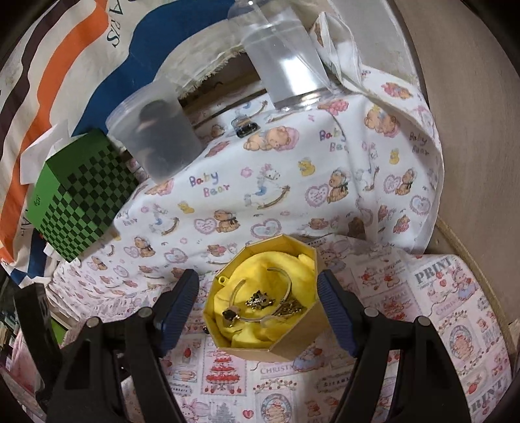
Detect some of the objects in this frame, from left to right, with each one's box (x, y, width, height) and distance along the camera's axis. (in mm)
- baby bear print cloth: [47, 15, 397, 304], 158 mm
- clear plastic container: [106, 79, 97, 104], 167 mm
- octagonal cardboard box: [204, 234, 126, 128], 130 mm
- yellow cloth: [214, 252, 102, 96], 176 mm
- silver charm bracelet: [222, 267, 82, 60], 158 mm

